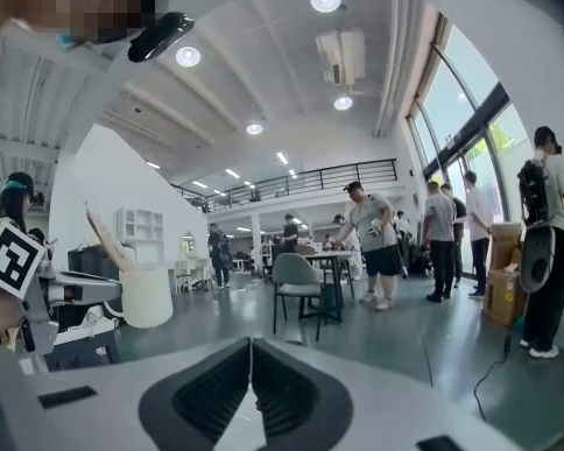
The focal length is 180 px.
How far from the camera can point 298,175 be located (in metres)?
6.869

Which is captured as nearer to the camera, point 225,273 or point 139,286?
point 139,286

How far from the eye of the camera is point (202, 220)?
5091 millimetres

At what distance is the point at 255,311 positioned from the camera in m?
2.202

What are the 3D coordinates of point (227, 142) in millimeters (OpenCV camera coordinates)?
(-2332, -3797, 7455)

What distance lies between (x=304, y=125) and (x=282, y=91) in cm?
159.1

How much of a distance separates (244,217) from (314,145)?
397.0 cm

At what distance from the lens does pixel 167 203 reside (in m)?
3.779

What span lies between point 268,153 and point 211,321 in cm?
690.9

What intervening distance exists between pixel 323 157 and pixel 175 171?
7051 mm

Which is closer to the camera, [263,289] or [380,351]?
[380,351]

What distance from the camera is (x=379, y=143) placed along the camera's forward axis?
6203 mm

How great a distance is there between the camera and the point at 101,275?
1334 mm

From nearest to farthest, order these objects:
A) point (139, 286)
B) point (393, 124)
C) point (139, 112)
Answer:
point (139, 286)
point (139, 112)
point (393, 124)

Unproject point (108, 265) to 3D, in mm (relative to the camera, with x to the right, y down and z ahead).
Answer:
(-2023, 401, 1440)

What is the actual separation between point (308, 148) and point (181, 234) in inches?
222.66

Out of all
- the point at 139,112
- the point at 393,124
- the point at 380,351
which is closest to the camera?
the point at 380,351

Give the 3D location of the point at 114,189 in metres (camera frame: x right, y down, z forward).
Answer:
(-3.136, -0.825, 2.488)

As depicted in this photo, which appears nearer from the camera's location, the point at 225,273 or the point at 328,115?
the point at 225,273

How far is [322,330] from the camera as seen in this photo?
1.561 metres

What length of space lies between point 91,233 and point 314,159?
278.26 inches

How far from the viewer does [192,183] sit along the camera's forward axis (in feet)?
28.094

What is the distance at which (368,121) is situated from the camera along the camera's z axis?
20.396 ft
